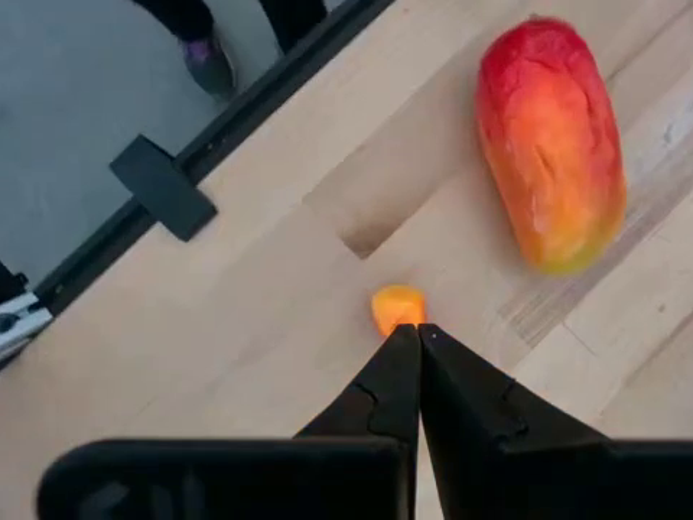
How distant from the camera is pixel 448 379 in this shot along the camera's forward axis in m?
0.076

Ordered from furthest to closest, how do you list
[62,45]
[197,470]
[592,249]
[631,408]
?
[62,45] > [631,408] > [592,249] > [197,470]

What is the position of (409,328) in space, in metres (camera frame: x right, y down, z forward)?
(0.014, 0.015, 0.102)

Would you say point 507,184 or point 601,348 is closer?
point 507,184

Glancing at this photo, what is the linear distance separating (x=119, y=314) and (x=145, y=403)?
0.049 metres

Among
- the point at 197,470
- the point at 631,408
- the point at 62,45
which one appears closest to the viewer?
the point at 197,470

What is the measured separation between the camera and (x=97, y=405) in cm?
24.9

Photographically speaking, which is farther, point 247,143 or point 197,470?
point 247,143

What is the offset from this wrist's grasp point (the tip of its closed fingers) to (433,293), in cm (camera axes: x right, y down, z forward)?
(3.0, -0.1, 13.3)

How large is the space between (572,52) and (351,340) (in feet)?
0.555

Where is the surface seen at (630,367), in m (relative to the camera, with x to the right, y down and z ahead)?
(0.147, 0.056, 0.232)

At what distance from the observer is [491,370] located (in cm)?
7.8

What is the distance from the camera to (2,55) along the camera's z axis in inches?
46.56

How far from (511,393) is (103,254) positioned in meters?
0.245

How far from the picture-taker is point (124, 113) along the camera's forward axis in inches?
45.24

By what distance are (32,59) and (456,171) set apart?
1.326 m

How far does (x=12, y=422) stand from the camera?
9.88 inches

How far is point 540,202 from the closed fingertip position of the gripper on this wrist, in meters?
0.122

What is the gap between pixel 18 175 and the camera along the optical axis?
3.779ft

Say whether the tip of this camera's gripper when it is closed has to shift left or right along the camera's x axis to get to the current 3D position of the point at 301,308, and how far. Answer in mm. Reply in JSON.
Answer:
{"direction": "left", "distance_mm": 39}

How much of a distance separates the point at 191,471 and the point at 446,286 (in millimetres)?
216

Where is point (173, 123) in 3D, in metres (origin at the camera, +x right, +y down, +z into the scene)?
(-0.414, -0.328, 1.139)

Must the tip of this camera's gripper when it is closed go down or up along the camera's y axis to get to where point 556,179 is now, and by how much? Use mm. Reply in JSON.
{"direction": "up", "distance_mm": 53}

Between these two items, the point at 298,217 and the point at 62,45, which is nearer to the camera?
the point at 298,217

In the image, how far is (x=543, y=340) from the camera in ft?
0.775

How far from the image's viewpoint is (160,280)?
252 millimetres

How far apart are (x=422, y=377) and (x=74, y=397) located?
23.4 centimetres
